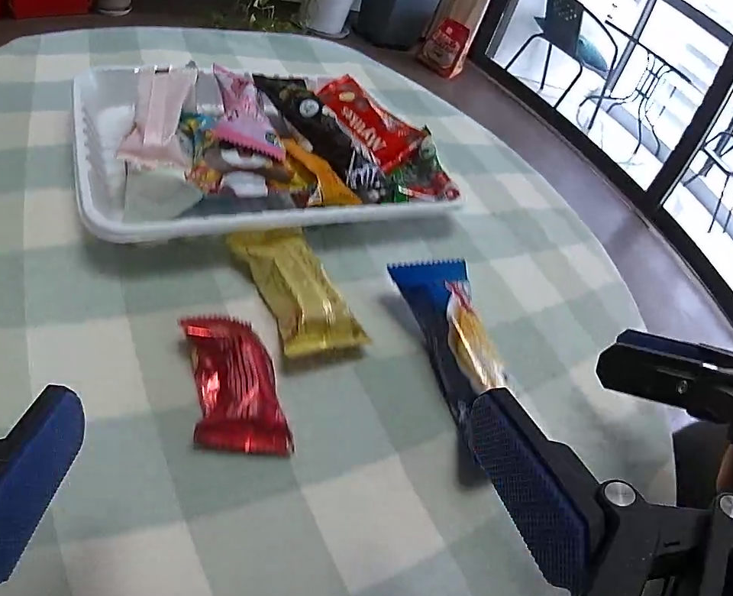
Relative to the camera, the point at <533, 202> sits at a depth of 1.6ft.
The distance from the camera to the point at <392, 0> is 6.6ft.
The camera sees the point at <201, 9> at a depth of 5.8ft.
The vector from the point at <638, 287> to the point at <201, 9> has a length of 7.3ft.
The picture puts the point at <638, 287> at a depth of 5.5ft.
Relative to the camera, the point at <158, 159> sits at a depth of 0.8ft.
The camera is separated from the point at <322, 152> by 1.1ft.
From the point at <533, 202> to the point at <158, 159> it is 1.3ft.
